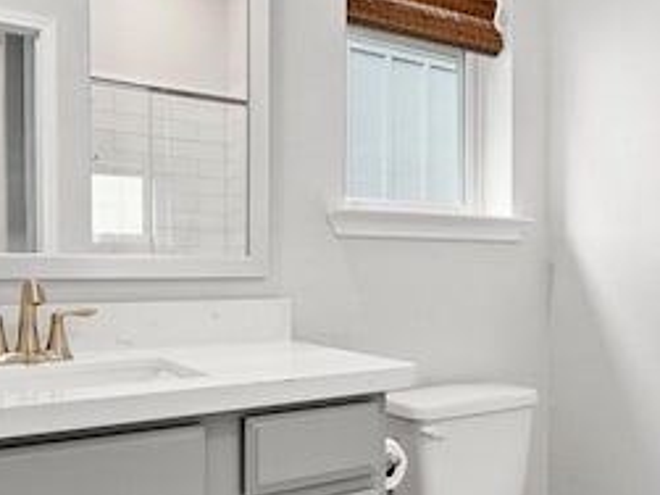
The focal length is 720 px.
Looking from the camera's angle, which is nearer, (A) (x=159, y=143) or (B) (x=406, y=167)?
(A) (x=159, y=143)

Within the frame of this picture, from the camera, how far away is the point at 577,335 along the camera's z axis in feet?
6.54

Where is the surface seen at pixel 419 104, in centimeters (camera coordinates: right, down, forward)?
(27, -41, 211)

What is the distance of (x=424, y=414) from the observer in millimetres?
1622

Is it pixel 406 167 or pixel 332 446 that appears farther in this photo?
pixel 406 167

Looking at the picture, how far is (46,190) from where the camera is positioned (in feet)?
4.87

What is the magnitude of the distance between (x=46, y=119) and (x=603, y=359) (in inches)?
57.2

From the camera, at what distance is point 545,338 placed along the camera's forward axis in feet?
6.85

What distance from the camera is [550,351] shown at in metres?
2.08

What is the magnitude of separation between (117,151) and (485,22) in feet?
3.58

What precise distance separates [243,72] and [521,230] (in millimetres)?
887

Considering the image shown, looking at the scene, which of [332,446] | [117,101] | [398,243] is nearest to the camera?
[332,446]

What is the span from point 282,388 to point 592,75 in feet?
4.49

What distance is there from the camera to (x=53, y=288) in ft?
4.88

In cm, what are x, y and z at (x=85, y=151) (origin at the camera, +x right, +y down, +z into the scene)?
(-46, -18, 153)

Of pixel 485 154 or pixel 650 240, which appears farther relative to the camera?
pixel 485 154

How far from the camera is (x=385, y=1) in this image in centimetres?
190

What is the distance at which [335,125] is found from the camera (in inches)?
69.8

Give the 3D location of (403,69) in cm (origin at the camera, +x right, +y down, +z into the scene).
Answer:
(23, -51, 209)

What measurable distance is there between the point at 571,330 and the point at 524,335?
139mm

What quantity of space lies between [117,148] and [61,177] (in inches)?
4.7

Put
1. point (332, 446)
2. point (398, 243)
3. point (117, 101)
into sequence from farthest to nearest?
1. point (398, 243)
2. point (117, 101)
3. point (332, 446)

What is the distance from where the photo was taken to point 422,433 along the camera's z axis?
5.36ft
